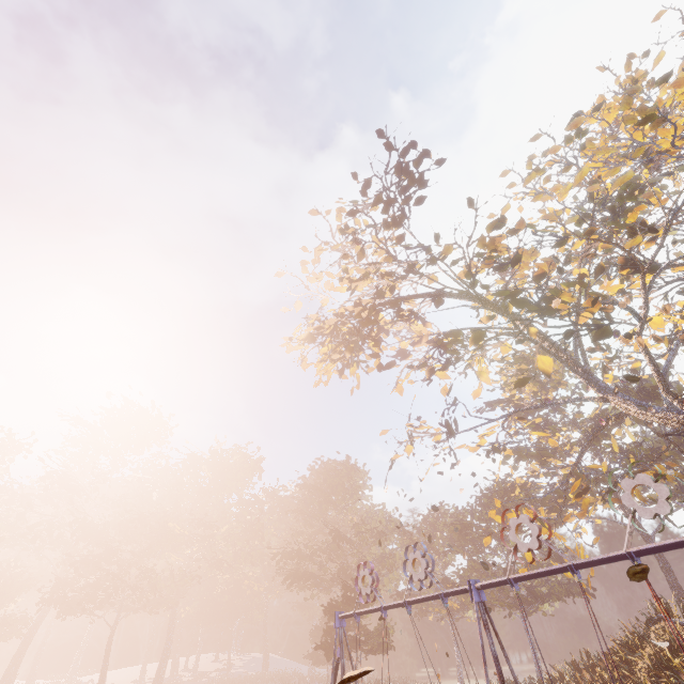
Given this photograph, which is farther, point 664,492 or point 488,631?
point 488,631

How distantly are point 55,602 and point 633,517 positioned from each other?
60.6 meters

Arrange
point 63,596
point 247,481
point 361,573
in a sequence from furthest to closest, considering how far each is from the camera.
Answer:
point 247,481, point 63,596, point 361,573

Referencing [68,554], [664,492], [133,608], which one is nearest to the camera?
[664,492]

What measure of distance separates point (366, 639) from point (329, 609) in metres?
4.13

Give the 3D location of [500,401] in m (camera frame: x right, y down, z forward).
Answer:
(20.16, 7.53, 43.44)

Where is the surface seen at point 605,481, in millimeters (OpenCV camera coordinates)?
(23266, 12317, 30203)

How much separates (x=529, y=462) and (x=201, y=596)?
2749 inches

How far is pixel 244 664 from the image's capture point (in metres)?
78.3

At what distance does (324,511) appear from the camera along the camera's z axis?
2016 inches

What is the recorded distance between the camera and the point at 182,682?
60.6 m

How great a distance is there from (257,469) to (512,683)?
50659mm

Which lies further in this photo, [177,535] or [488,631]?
[177,535]

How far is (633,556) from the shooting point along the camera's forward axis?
5.93m

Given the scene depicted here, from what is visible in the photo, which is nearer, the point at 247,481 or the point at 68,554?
the point at 68,554

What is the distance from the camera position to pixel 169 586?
48.1 meters

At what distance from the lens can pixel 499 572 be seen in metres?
45.7

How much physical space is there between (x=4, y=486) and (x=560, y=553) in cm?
6725

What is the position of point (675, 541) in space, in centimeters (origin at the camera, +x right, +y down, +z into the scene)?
(541, 323, 554)

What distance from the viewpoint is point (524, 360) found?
1681 inches

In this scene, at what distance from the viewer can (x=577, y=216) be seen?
64.1ft

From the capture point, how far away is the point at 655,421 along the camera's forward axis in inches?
579

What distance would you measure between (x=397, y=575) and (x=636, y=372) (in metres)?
38.7
